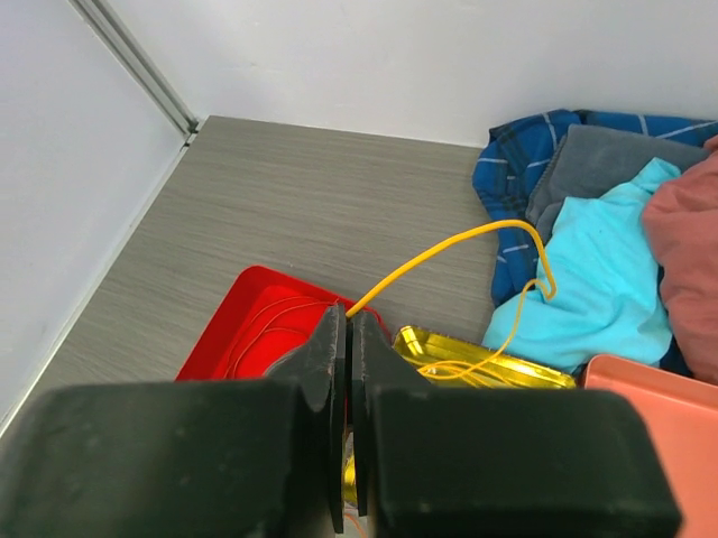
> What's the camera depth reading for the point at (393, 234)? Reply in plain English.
Roughly 54.6 centimeters.
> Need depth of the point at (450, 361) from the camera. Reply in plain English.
It's roughly 41.8 centimeters from the lens.
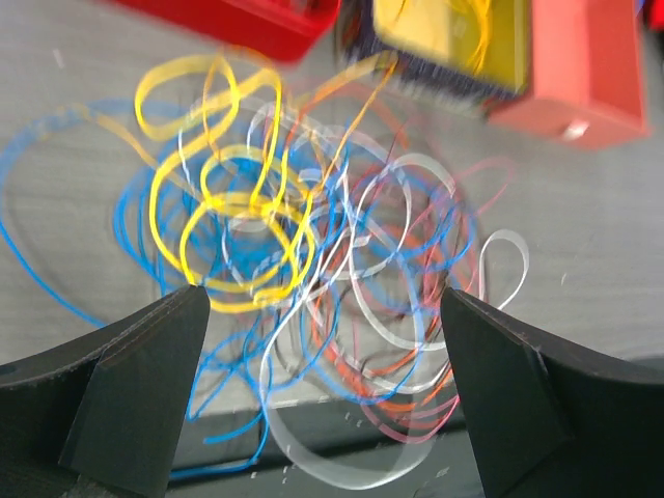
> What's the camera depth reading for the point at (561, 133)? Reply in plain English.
Roughly 42.9 centimeters.
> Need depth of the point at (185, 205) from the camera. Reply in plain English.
It's roughly 26.6 centimeters from the lens.
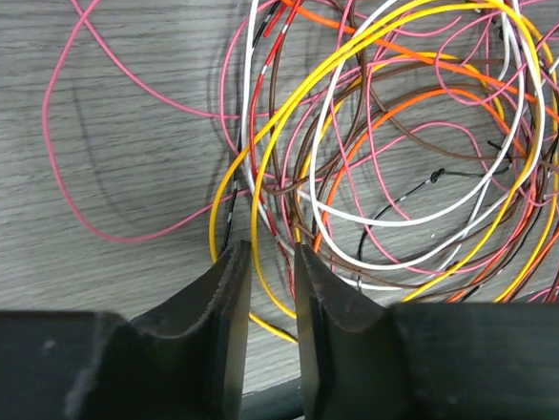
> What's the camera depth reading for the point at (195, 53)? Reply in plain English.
Roughly 12.7 centimeters.
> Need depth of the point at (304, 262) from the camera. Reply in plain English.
It's roughly 11.4 centimeters from the lens.
